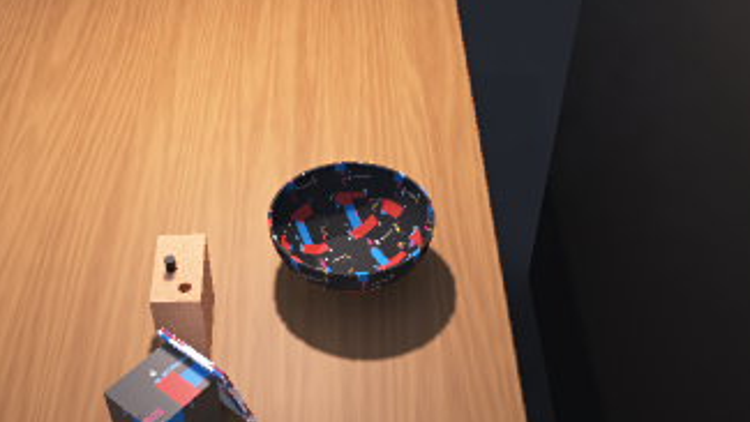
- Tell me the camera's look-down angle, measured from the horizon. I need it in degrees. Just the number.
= 42
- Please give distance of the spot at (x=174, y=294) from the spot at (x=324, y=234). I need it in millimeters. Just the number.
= 192
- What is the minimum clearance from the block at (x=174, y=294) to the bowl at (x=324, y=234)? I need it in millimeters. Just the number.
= 55
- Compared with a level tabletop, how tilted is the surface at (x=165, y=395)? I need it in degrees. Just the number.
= 0
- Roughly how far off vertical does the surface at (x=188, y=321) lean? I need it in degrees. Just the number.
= 0
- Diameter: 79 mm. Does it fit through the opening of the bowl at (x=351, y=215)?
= Yes.
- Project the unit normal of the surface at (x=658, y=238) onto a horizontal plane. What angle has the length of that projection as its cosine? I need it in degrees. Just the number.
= 0
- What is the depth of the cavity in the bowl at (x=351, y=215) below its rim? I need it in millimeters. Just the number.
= 55
